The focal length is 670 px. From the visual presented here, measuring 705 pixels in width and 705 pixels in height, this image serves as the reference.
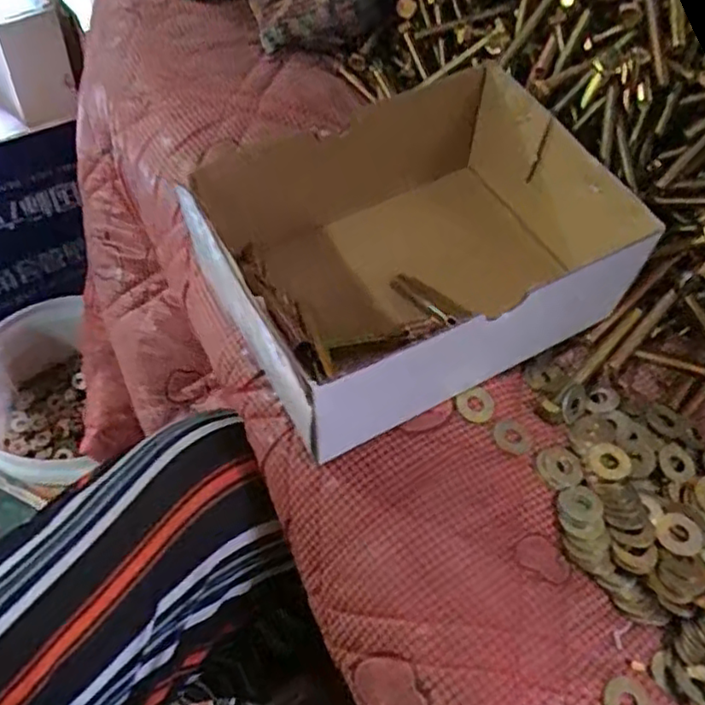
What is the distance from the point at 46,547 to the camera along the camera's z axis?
1.043ft

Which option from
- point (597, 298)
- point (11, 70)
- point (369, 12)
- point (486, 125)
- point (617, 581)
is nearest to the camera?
point (617, 581)

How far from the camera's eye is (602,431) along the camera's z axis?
1.082 ft

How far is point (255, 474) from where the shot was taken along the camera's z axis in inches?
13.50

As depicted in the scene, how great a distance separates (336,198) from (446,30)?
0.166 metres

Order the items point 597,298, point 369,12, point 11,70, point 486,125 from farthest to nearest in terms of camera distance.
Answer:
point 11,70
point 369,12
point 486,125
point 597,298

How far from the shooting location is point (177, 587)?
321 millimetres

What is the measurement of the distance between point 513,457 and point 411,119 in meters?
0.184

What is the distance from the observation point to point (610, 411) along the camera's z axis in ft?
1.110

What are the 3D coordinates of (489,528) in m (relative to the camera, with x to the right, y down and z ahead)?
(0.060, 0.077, 0.291)

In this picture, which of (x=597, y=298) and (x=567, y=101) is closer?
(x=597, y=298)

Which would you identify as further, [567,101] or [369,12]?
[369,12]

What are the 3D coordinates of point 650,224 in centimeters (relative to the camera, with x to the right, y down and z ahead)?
(13.2, -5.7, 29.5)

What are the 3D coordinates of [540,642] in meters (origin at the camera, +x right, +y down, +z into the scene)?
(0.074, 0.114, 0.263)

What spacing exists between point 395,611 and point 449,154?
255 mm

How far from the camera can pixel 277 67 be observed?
18.48 inches

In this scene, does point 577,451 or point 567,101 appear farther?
point 567,101

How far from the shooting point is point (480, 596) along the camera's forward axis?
0.272 meters

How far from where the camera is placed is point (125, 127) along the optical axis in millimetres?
476

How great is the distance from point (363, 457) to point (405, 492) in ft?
0.081

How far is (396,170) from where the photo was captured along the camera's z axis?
38.1 cm

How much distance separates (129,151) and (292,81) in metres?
0.125

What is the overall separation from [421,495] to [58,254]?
2.322ft
